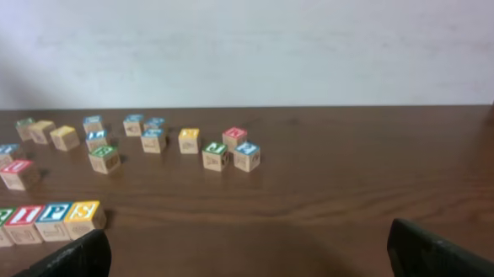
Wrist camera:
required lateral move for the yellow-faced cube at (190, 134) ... left
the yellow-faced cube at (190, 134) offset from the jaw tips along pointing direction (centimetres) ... 35
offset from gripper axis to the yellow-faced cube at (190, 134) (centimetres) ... left: 9; down: 9
